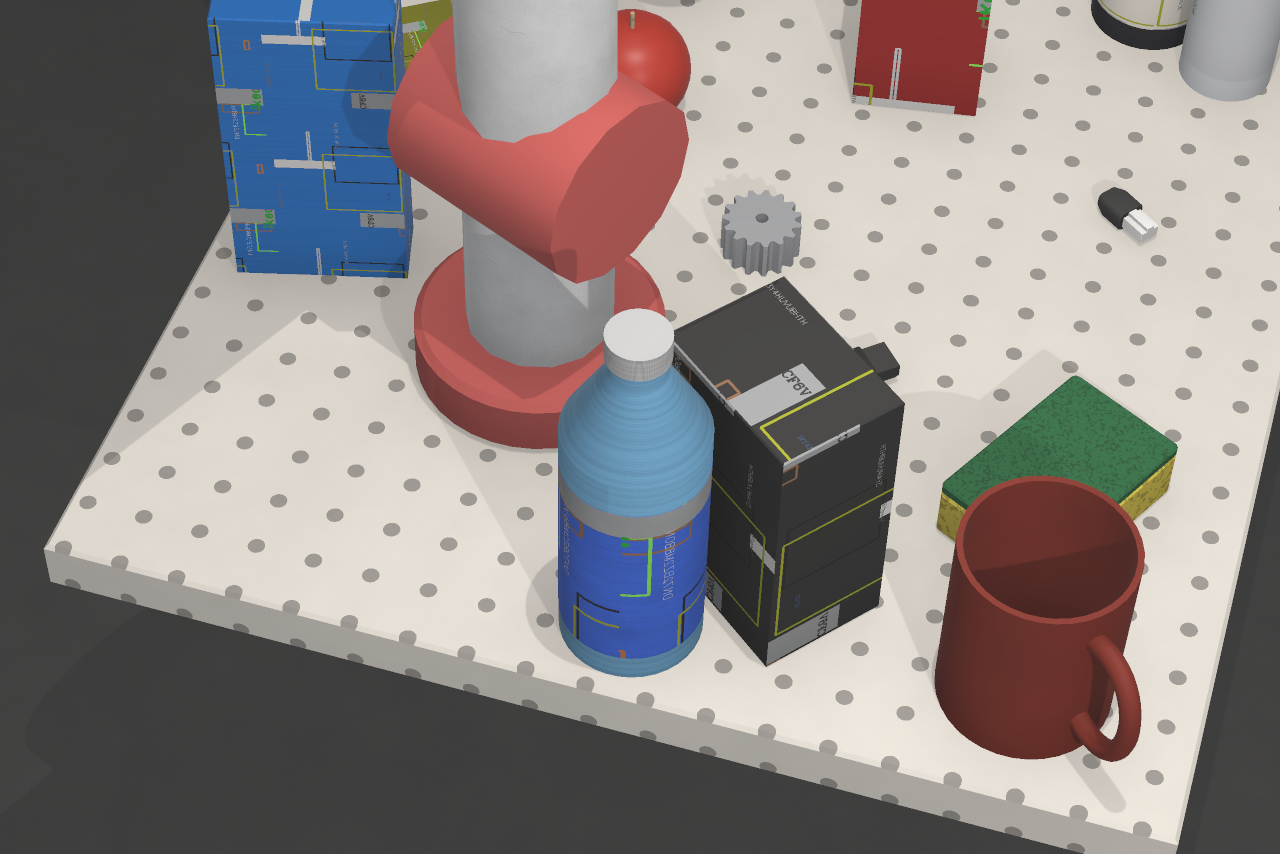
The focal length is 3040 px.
The z-distance from the camera to the box at column 312, row 135 is 1.5 metres.
Measured from the camera, the bottle at column 634, row 505 is 1.3 metres away.
When the surface at column 1270, row 136 and the surface at column 1062, row 538 are compared by camera distance, the farther is the surface at column 1270, row 136.
In the depth comparison of the plug at column 1126, row 214 and the surface at column 730, row 768, the closer one is the plug at column 1126, row 214.
Of the surface at column 954, row 606 and the gear at column 761, row 232, nearest the camera position is the surface at column 954, row 606.
The plug at column 1126, row 214 lies at a distance from the surface at column 1062, row 538 of about 0.3 metres.
The depth of the surface at column 557, row 414 is 1.5 metres.
